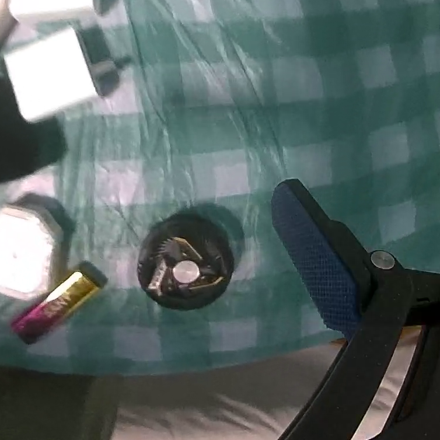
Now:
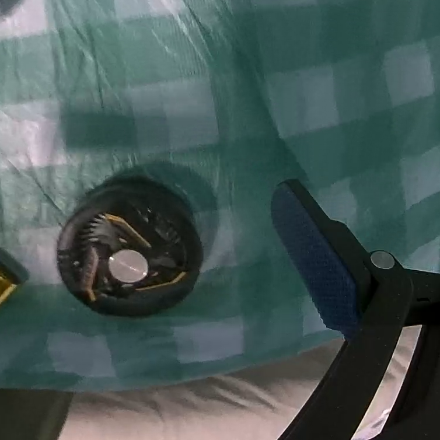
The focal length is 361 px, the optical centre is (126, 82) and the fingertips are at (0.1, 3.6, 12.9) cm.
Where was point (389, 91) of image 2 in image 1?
[372, 160]
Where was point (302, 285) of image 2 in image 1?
[302, 295]
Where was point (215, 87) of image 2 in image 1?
[248, 155]
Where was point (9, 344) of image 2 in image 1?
[81, 335]
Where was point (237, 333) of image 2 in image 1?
[253, 330]
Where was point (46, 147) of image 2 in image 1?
[131, 192]
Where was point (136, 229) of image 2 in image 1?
[193, 247]
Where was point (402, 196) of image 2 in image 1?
[379, 235]
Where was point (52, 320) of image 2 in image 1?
[119, 316]
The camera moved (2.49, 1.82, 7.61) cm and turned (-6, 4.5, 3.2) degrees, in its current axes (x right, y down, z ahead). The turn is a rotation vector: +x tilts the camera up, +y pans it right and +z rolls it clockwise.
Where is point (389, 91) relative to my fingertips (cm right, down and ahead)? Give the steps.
In image 1: (372, 160)
Lens distortion: too large to triangulate
Depth ≈ 14.8 cm
Right of the camera ≈ 13.5 cm
Down from the camera ≈ 0.5 cm
From the fingertips = (right, down, depth) − fingertips = (13.5, 0.5, 14.8) − (0.1, 3.6, 12.9) = (13.4, -3.1, 1.9) cm
Would the fingertips close on that exact spot? no
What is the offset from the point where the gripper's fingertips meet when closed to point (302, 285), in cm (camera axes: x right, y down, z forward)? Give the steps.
In image 1: (302, 295)
Lens distortion: too large to triangulate
Depth ≈ 14.7 cm
Right of the camera ≈ 9.1 cm
Down from the camera ≈ 10.4 cm
From the fingertips = (right, down, depth) − fingertips = (9.1, 10.4, 14.7) − (0.1, 3.6, 12.9) = (9.0, 6.8, 1.8) cm
Would the fingertips close on that exact spot? no
